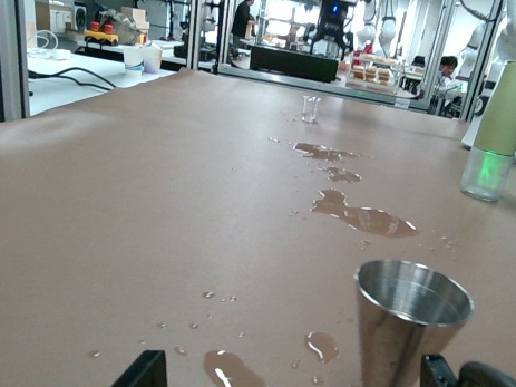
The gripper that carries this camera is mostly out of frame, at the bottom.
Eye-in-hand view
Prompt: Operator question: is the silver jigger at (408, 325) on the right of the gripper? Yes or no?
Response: Yes

